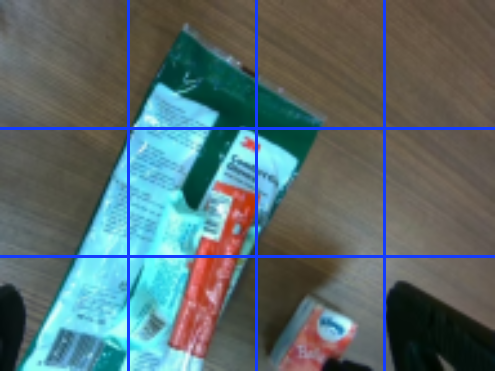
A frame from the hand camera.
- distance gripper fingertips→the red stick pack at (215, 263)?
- 14 cm
